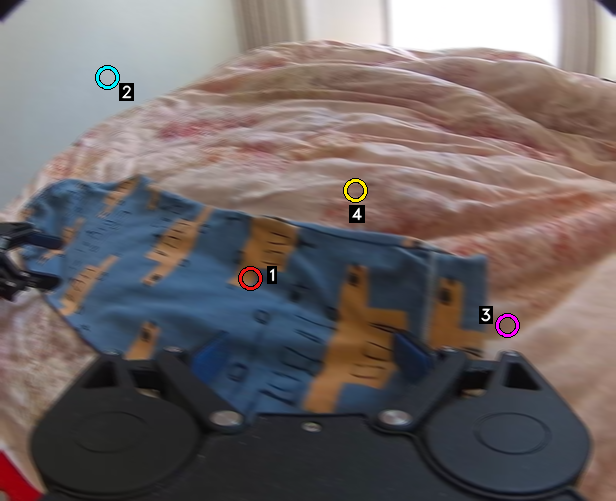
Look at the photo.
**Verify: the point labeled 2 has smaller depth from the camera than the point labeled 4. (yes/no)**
No

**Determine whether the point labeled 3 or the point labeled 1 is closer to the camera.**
The point labeled 3

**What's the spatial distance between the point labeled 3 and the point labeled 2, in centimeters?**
216.6 centimetres

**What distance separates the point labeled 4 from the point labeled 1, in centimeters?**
11.3 centimetres

